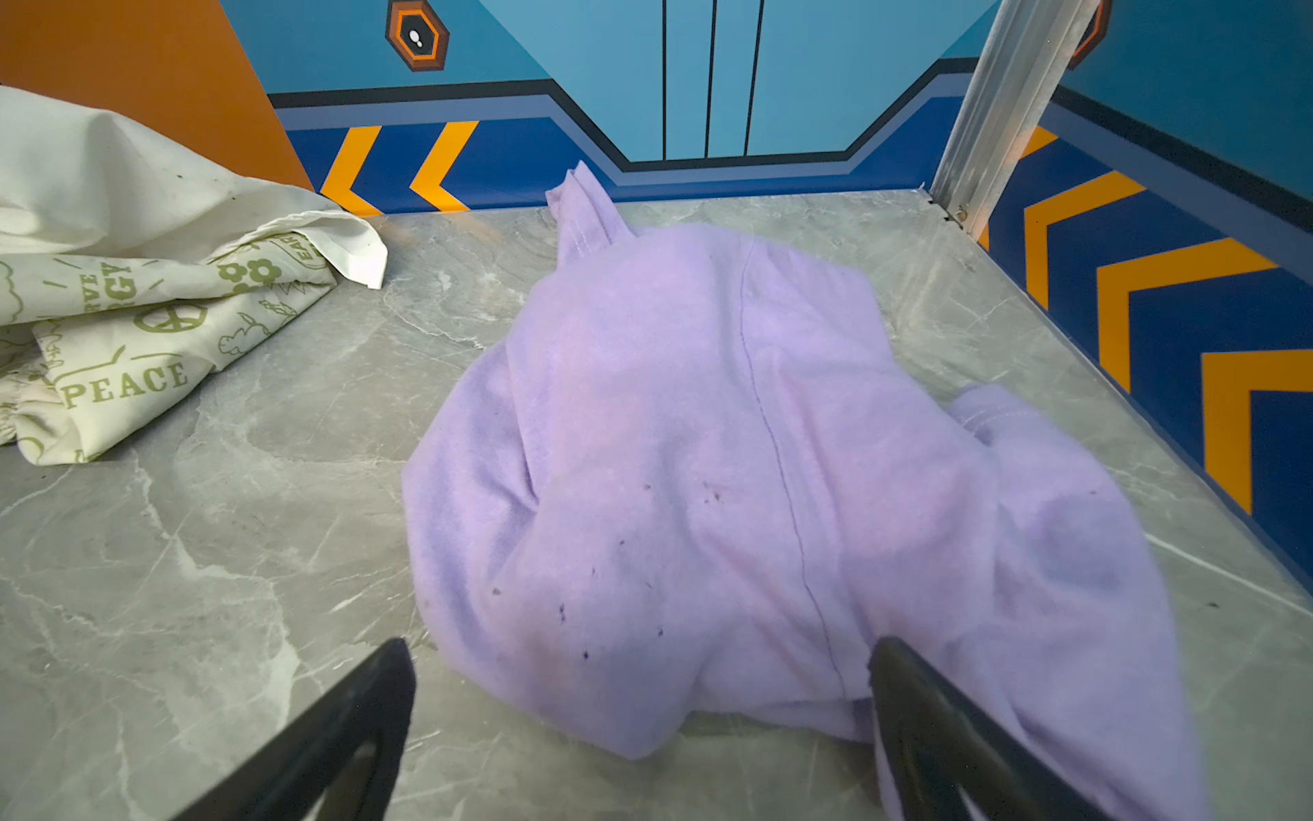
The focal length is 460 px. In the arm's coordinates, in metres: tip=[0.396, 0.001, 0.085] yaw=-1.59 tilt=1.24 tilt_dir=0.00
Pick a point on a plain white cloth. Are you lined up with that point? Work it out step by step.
Plain white cloth: at (107, 193)
Going straight down, the gripper lands at: (644, 707)
Gap right in the image ≈ -0.273 m
Gap up in the image ≈ 0.206 m
Image right, in the arm's axes = (cos(yaw), sin(yaw)) = (cos(-1.59), sin(-1.59)) = (-0.019, -1.000)
Image up, in the arm's axes = (-sin(yaw), cos(yaw)) = (1.000, -0.019)
Move = gap right × image right + gap up × image up = -0.273 × (-0.019, -1.000) + 0.206 × (1.000, -0.019) = (0.211, 0.269) m
Goal = tip + move = (0.396, 0.001) + (0.211, 0.269) = (0.607, 0.270) m
Distance to move = √(0.211² + 0.269²) = 0.342 m
Lined up (within 0.02 m)? 0.342 ≥ 0.02, so no
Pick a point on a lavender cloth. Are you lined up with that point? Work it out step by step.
Lavender cloth: at (709, 425)
Going straight down, the gripper lands at: (644, 707)
Gap right in the image ≈ 0.022 m
Gap up in the image ≈ 0.065 m
Image right, in the arm's axes = (cos(yaw), sin(yaw)) = (cos(-1.59), sin(-1.59)) = (-0.019, -1.000)
Image up, in the arm's axes = (-sin(yaw), cos(yaw)) = (1.000, -0.019)
Move = gap right × image right + gap up × image up = 0.022 × (-0.019, -1.000) + 0.065 × (1.000, -0.019) = (0.065, -0.023) m
Goal = tip + move = (0.396, 0.001) + (0.065, -0.023) = (0.461, -0.022) m
Distance to move = √(0.065² + (-0.023)²) = 0.069 m
Lined up (within 0.02 m)? 0.069 ≥ 0.02, so no
